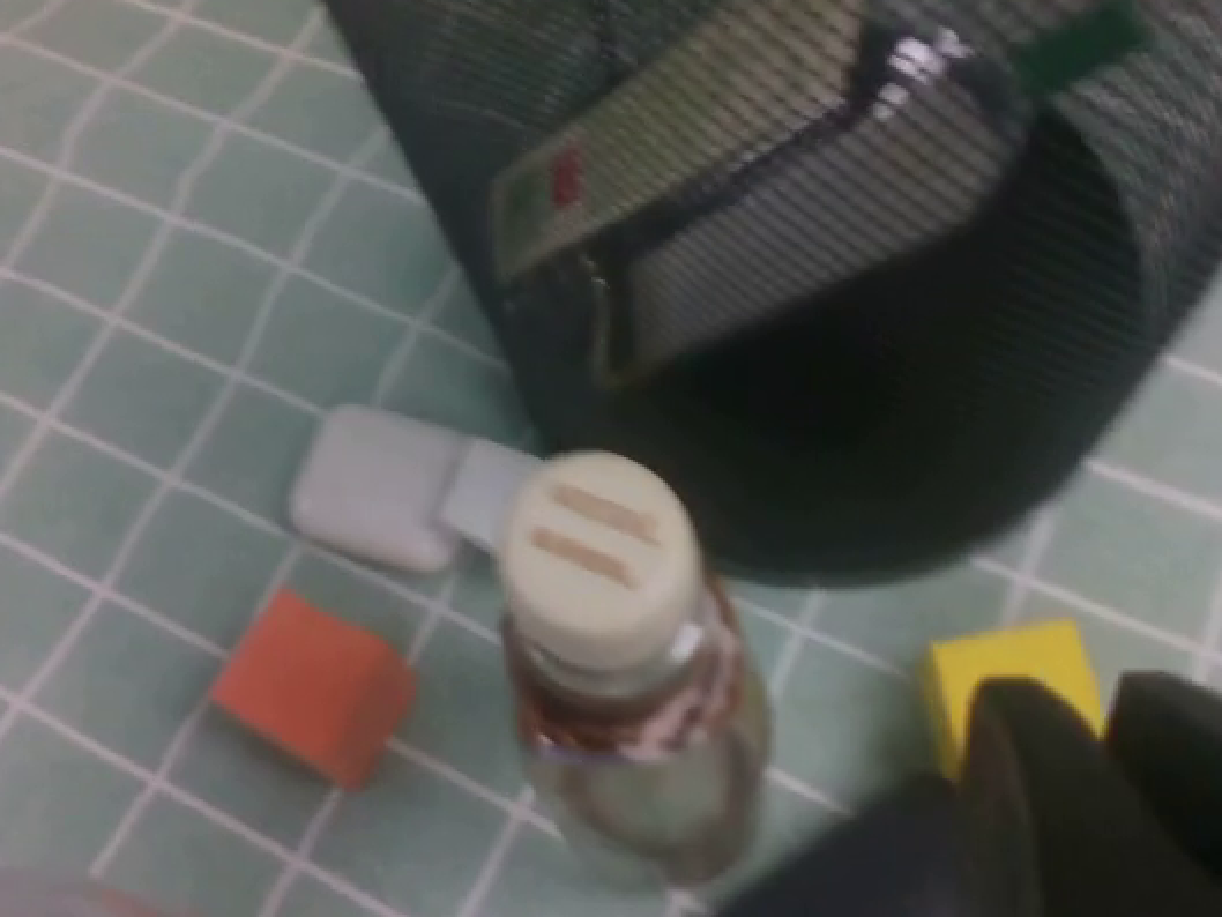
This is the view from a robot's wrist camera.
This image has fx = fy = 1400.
Input: Does the white cap measure less than 2 inches from side to side? (Y/N)
Output: Y
Input: Where along the depth axis is the small bottle @ x=643, y=707, counting from the camera? Measure in inches. Round it.
Output: Around 9 inches.
